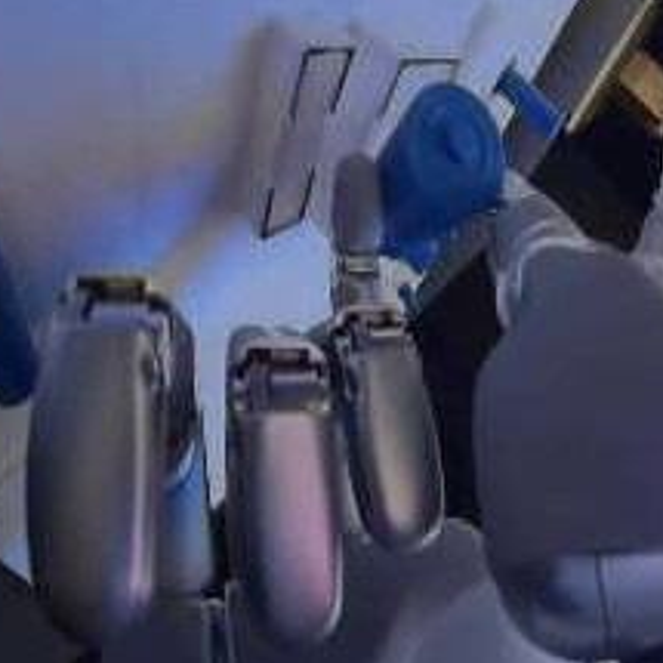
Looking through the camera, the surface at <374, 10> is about 0.12 meters away.
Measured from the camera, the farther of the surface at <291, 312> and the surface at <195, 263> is the surface at <291, 312>.
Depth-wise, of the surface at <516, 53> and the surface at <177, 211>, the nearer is the surface at <177, 211>.
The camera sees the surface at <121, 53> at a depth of 0.07 meters.
